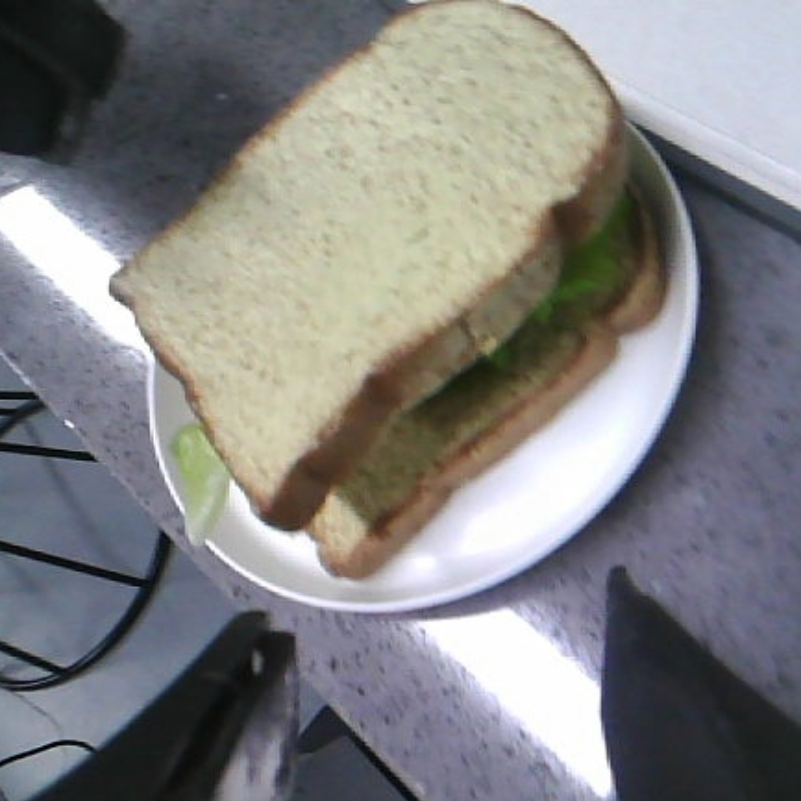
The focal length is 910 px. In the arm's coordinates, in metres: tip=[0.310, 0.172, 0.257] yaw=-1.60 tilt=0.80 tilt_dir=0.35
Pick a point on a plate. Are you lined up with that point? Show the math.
Plate: at (507, 518)
Spot straight below the gripper: (640, 725)
Error right in the image ~ -0.030 m
Error up in the image ~ 0.057 m
Image right, in the arm's axes = (cos(yaw), sin(yaw)) = (cos(-1.60), sin(-1.60)) = (-0.029, -1.000)
Image up, in the arm's axes = (-sin(yaw), cos(yaw)) = (1.000, -0.029)
Move = error right * image right + error up * image up = -0.030 * (-0.029, -1.000) + 0.057 * (1.000, -0.029) = (0.058, 0.028) m
Goal = tip + move = (0.310, 0.172) + (0.058, 0.028) = (0.368, 0.200) m
Length of the move = sqrt(0.058**2 + 0.028**2) = 0.064 m
Lined up (within 0.02 m)? 0.064 >= 0.02, so no
